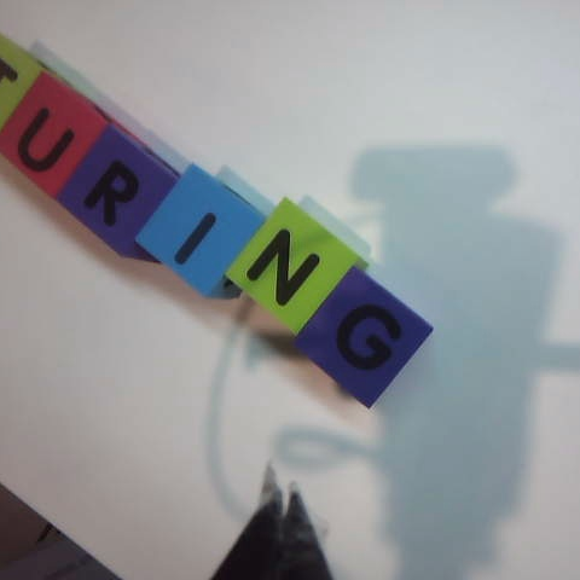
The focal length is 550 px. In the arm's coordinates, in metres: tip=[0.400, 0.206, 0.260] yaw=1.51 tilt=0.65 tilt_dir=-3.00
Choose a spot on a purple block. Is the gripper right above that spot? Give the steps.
Purple block: pixel (364, 335)
Going straight down, the gripper lands at: (374, 396)
Gap right in the picture ≈ -0.005 m
Gap up in the picture ≈ 0.029 m
Picture right, in the arm's axes = (cos(yaw), sin(yaw)) = (cos(1.51), sin(1.51)) = (0.061, 0.998)
Picture up, in the arm's axes = (-sin(yaw), cos(yaw)) = (-0.998, 0.061)
Move = gap right · picture right + gap up · picture up = -0.005 · (0.061, 0.998) + 0.029 · (-0.998, 0.061) = (-0.029, -0.003) m
Target = tip + move = (0.400, 0.206) + (-0.029, -0.003) = (0.371, 0.203) m
Distance to move = √((-0.029)² + (-0.003)²) = 0.029 m
Lined up (within 0.02 m)? 0.029 ≥ 0.02, so no
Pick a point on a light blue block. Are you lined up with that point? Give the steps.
Light blue block: pixel (197, 232)
Going straight down, the gripper lands at: (374, 396)
Gap right in the picture ≈ -0.091 m
Gap up in the picture ≈ 0.081 m
Picture right, in the arm's axes = (cos(yaw), sin(yaw)) = (cos(1.51), sin(1.51)) = (0.061, 0.998)
Picture up, in the arm's axes = (-sin(yaw), cos(yaw)) = (-0.998, 0.061)
Move = gap right · picture right + gap up · picture up = -0.091 · (0.061, 0.998) + 0.081 · (-0.998, 0.061) = (-0.086, -0.086) m
Target = tip + move = (0.400, 0.206) + (-0.086, -0.086) = (0.314, 0.120) m
Distance to move = √((-0.086)² + (-0.086)²) = 0.122 m
Lined up (within 0.02 m)? 0.122 ≥ 0.02, so no
